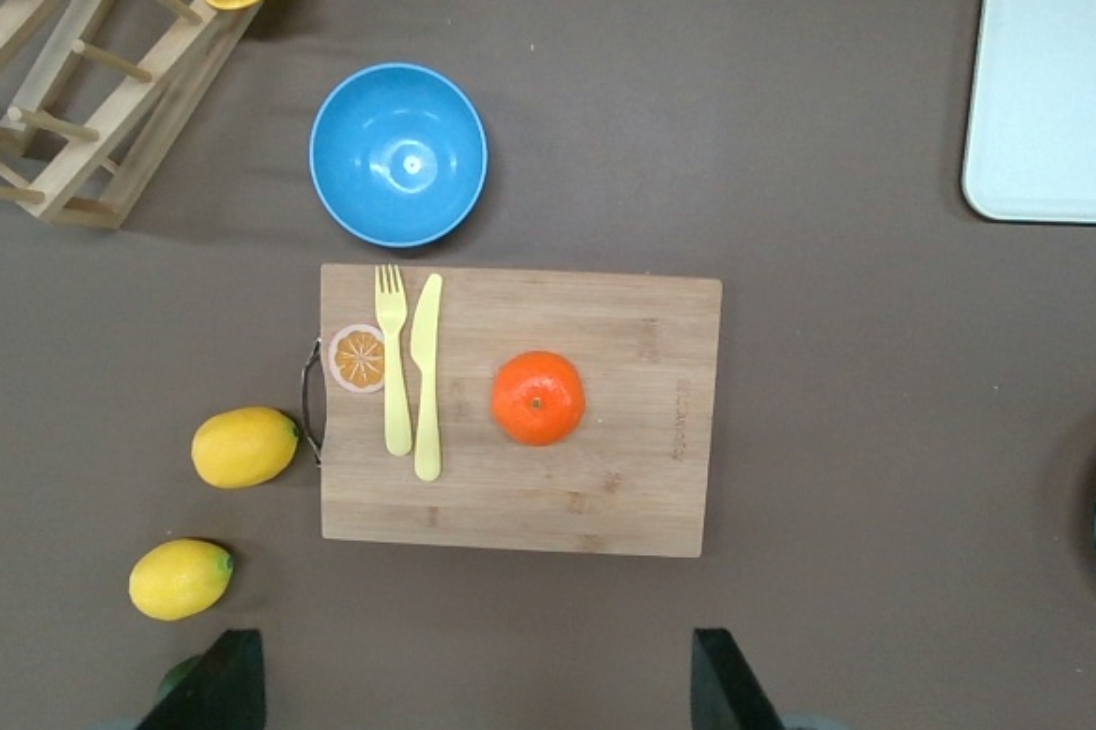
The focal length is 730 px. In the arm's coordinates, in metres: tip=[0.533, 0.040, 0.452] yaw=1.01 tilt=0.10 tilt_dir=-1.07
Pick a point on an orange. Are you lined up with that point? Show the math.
Orange: at (539, 400)
Spot straight below the gripper: (538, 357)
Gap right in the image ≈ 0.001 m
Gap up in the image ≈ -0.029 m
Image right, in the arm's axes = (cos(yaw), sin(yaw)) = (cos(1.01), sin(1.01)) = (0.532, 0.847)
Image up, in the arm's axes = (-sin(yaw), cos(yaw)) = (-0.847, 0.532)
Move = gap right × image right + gap up × image up = 0.001 × (0.532, 0.847) + (-0.029) × (-0.847, 0.532) = (0.025, -0.015) m
New position = tip + move = (0.533, 0.040) + (0.025, -0.015) = (0.558, 0.025) m
Length of the move = √(0.025² + (-0.015)²) = 0.029 m
Lined up (within 0.02 m)? 0.029 ≥ 0.02, so no
